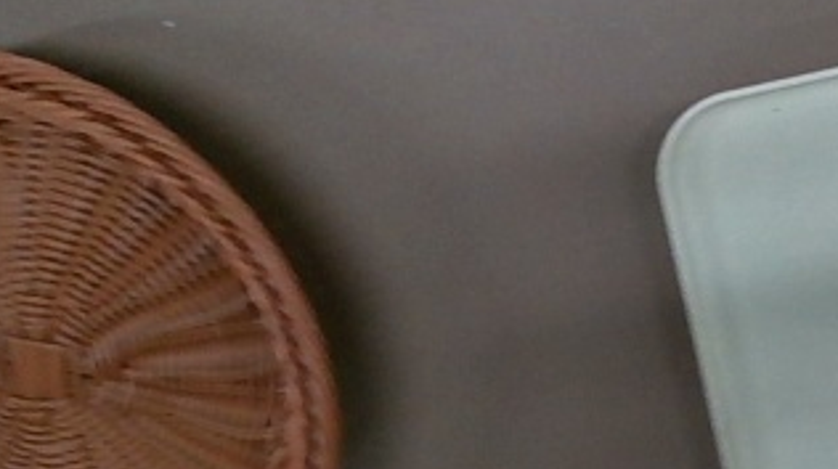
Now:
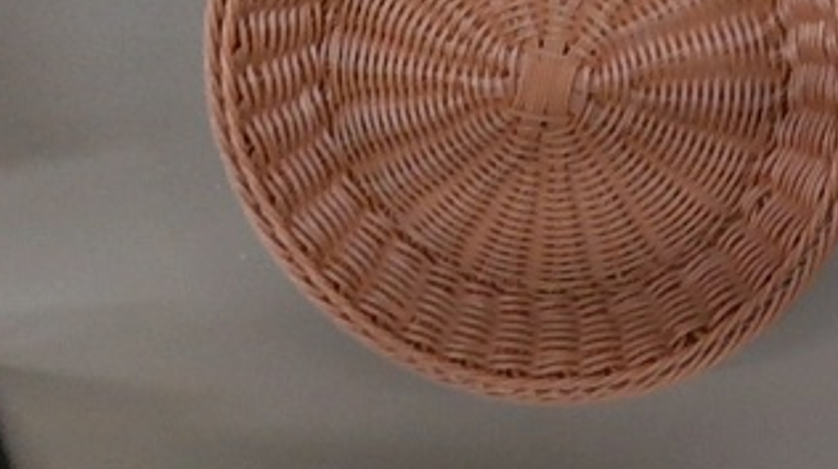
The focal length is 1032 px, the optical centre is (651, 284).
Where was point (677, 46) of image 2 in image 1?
[166, 322]
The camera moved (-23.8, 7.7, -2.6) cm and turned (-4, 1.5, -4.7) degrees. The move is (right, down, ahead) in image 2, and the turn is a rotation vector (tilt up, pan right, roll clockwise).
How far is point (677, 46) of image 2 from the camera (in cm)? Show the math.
Same point in image 1: (166, 322)
Lens distortion: small
With the camera's turn undone = (166, 322) rotated by (4, -1.5, 4.7) degrees = (133, 208)
Parallax in x = 133 - 677 = -544 px
Pixels from centre = 133 - 651 = -518 px
Depth = (focal length * move right - pixels from centre * move ahead) / parallax = (1032 * (-23.8) - (-518) * (-2.6)) / (-544) = (-24561.6 - 1346.8) / (-544) = -25908.4 / (-544) = 47.6 cm
